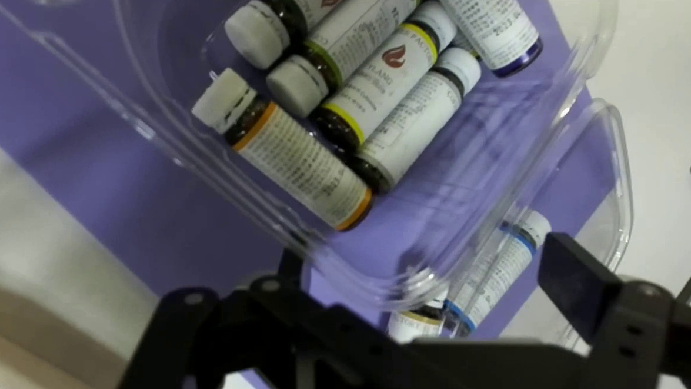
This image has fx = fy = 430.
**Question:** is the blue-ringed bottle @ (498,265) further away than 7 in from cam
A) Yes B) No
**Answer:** A

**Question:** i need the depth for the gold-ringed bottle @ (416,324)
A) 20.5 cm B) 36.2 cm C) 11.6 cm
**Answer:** A

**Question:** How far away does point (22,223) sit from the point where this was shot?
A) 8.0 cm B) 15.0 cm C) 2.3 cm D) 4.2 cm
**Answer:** B

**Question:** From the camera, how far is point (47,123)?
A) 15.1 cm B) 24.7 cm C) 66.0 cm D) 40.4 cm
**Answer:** A

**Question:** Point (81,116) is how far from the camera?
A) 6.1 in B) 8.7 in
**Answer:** A

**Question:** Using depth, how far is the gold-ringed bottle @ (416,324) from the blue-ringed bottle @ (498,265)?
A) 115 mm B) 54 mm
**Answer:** B

